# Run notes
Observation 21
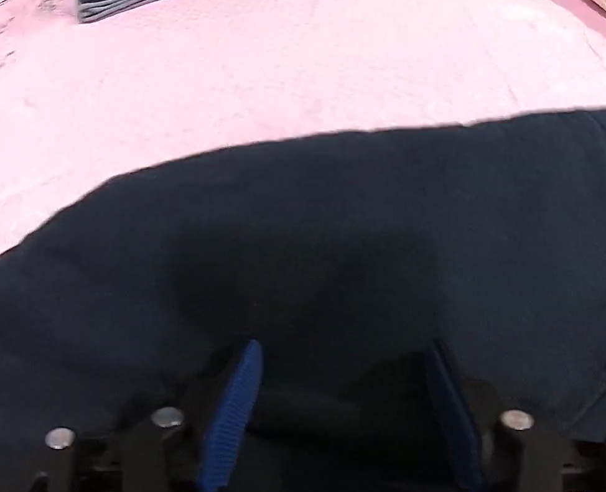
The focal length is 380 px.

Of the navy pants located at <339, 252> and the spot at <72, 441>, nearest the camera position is the spot at <72, 441>.
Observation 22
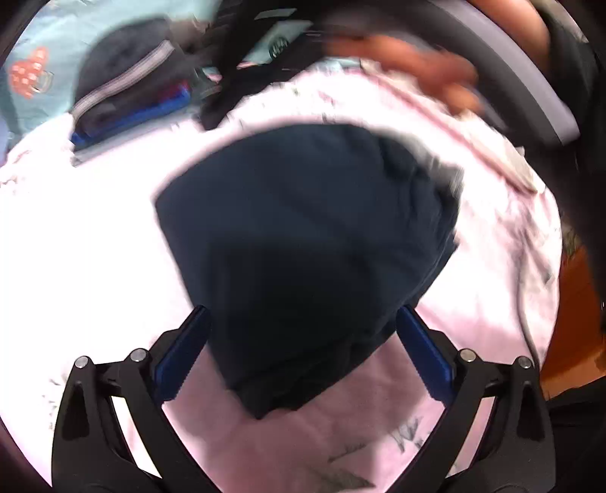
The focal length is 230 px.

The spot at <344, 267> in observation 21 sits 0.123 m from the camera.
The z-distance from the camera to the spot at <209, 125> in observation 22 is 0.139 m.
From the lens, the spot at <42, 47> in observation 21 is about 0.270 m away.
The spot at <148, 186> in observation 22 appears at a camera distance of 0.210 m.
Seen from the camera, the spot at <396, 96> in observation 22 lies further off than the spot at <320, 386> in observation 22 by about 0.470 m.
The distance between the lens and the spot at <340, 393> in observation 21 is 0.108 m.
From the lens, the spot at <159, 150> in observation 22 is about 0.250 m away.
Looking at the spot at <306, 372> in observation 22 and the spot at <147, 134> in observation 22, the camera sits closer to the spot at <306, 372> in observation 22.
